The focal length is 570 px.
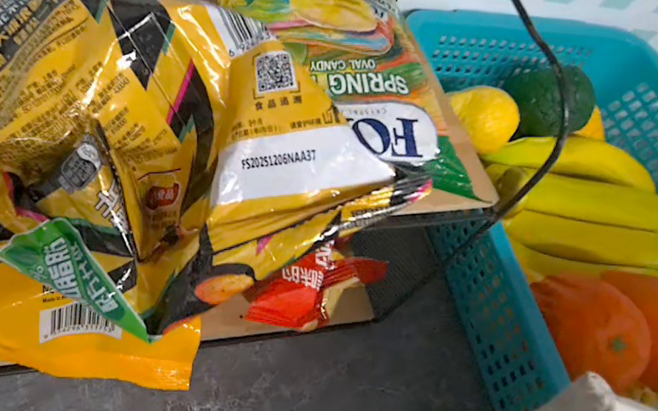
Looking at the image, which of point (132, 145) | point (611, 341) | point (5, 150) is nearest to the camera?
point (5, 150)

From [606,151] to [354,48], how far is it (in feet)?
1.126

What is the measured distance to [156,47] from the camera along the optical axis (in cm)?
19.9

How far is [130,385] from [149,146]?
22.9 centimetres

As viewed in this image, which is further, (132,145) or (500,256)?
(500,256)

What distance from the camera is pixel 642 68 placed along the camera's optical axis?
2.040 ft

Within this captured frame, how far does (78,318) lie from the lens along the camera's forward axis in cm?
30.1

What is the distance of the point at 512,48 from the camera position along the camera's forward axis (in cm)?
58.7

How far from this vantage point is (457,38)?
0.555 meters

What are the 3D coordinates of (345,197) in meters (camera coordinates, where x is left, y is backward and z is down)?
(-0.003, -0.205, -0.004)

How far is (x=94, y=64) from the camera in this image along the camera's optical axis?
19.0 cm

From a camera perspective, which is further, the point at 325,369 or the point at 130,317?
the point at 325,369

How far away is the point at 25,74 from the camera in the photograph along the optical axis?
0.187 metres

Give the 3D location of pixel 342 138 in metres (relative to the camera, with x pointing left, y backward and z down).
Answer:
(-0.003, -0.206, -0.022)

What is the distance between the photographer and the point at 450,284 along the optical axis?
51.7 cm

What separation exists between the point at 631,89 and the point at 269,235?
53.0cm

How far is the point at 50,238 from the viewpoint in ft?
0.615

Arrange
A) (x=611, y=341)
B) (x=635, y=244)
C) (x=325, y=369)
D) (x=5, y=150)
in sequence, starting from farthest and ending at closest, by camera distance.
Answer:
(x=635, y=244), (x=325, y=369), (x=611, y=341), (x=5, y=150)

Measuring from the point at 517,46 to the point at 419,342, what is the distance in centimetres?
27.7

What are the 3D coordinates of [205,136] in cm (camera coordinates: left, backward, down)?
(4.8, -21.4, -2.5)

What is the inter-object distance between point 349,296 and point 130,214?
0.944 ft

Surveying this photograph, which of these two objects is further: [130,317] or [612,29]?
[612,29]

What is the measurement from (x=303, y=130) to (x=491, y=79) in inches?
17.57
